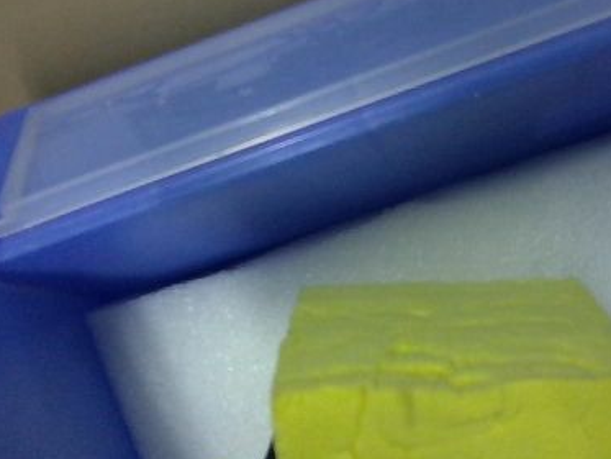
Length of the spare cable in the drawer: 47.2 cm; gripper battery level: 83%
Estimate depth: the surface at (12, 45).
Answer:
22.9 cm
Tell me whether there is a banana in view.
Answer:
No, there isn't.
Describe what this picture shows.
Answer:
A yellow block with a creased, cracked surface sits on a white foam-like base inside a blue container with a translucent strip along its rim.
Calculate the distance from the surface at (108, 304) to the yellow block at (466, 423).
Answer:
11.2 cm
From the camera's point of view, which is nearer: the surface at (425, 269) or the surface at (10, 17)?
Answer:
The surface at (425, 269)
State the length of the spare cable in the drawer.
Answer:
The spare cable in the drawer is 47.2 cm long.
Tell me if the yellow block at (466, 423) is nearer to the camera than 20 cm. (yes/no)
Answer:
Yes
